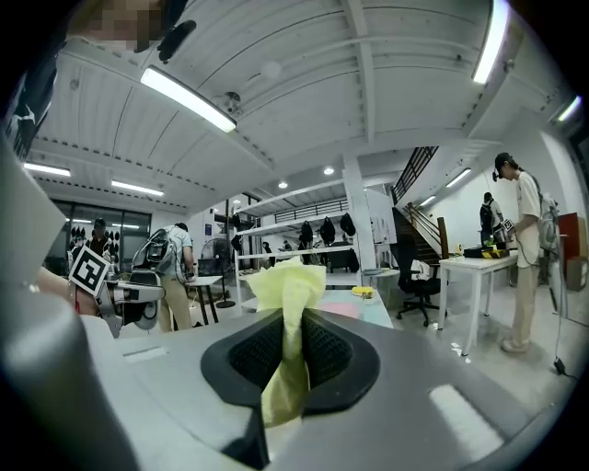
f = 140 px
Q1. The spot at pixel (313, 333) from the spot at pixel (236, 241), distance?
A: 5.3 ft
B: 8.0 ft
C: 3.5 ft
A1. B

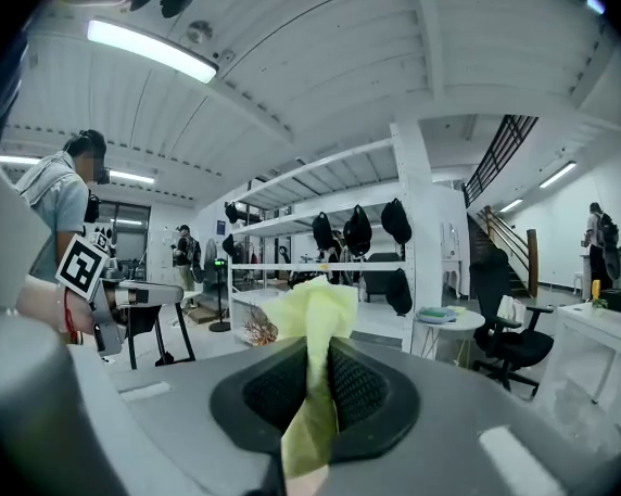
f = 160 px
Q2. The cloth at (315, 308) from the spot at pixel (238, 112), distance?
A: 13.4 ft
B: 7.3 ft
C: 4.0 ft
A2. B

